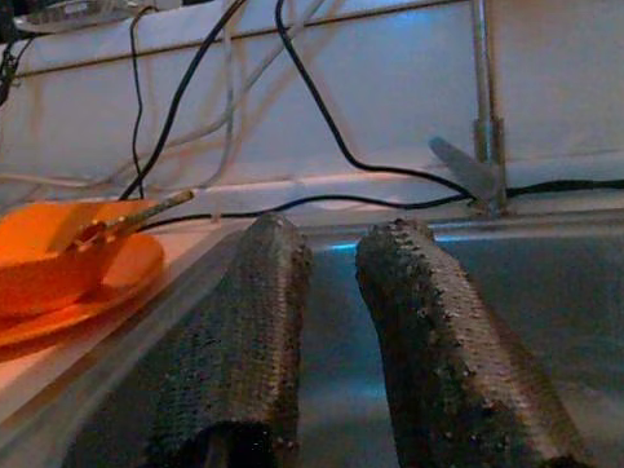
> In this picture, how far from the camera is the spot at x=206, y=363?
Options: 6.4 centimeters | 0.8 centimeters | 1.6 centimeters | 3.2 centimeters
6.4 centimeters
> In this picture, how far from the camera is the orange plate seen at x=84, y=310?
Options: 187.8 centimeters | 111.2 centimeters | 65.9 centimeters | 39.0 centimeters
39.0 centimeters
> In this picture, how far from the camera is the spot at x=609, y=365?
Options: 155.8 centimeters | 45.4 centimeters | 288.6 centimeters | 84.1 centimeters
45.4 centimeters
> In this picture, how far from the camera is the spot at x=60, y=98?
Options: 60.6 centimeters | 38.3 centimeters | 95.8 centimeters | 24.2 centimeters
60.6 centimeters
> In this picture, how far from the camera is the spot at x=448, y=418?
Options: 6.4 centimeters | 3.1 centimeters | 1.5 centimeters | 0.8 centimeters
6.4 centimeters
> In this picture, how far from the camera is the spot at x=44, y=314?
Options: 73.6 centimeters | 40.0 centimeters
40.0 centimeters
